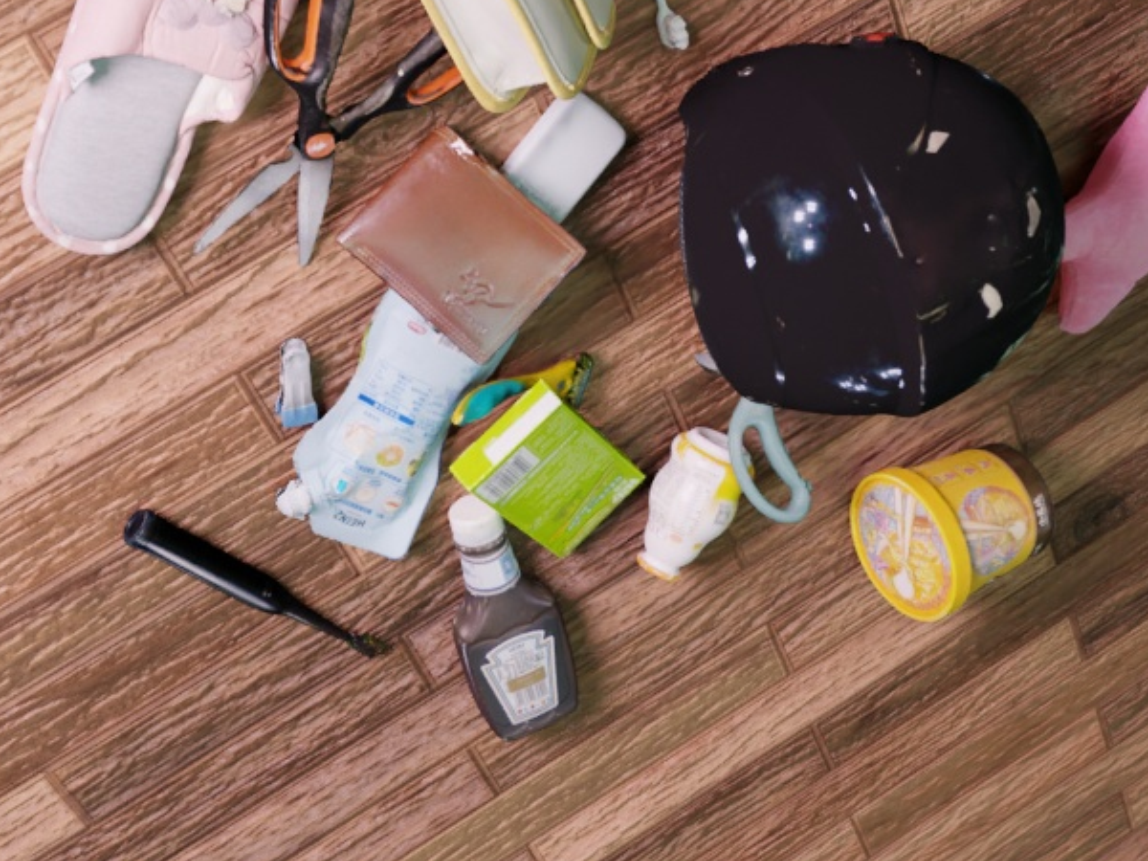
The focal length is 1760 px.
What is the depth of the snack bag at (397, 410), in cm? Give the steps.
Endpoints: (430, 322), (325, 538)
Physical size: about 15.6 cm
Size in the image = sqrt((430 - 325)^2 + (538 - 322)^2) = 240 px
Distance from the camera = focal length * physical size / size in the image = 1760 * 15.6 / 240 = 114.4 cm
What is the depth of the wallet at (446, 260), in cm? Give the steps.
Endpoints: (388, 180), (534, 312)
Physical size: about 12.2 cm
Size in the image = sqrt((534 - 388)^2 + (312 - 180)^2) = 197 px
Distance from the camera = focal length * physical size / size in the image = 1760 * 12.2 / 197 = 109.0 cm
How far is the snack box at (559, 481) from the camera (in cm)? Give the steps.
Endpoints: (490, 425), (599, 525)
Physical size: about 10.0 cm
Size in the image = sqrt((599 - 490)^2 + (525 - 425)^2) = 148 px
Distance from the camera = focal length * physical size / size in the image = 1760 * 10.0 / 148 = 118.9 cm
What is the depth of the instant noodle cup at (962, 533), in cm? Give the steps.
Endpoints: (855, 553), (1050, 504)
Physical size: about 15.3 cm
Size in the image = sqrt((1050 - 855)^2 + (553 - 504)^2) = 201 px
Distance from the camera = focal length * physical size / size in the image = 1760 * 15.3 / 201 = 134.0 cm
